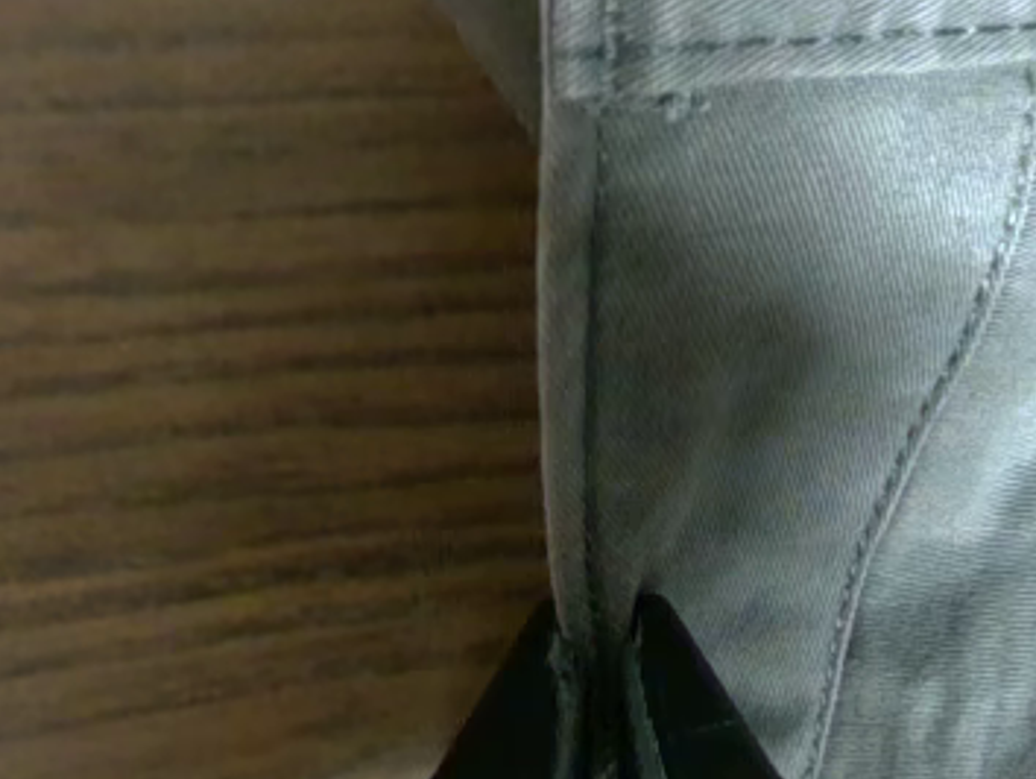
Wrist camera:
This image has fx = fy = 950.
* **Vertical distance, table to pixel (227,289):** 0.000 meters
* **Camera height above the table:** 0.105 meters
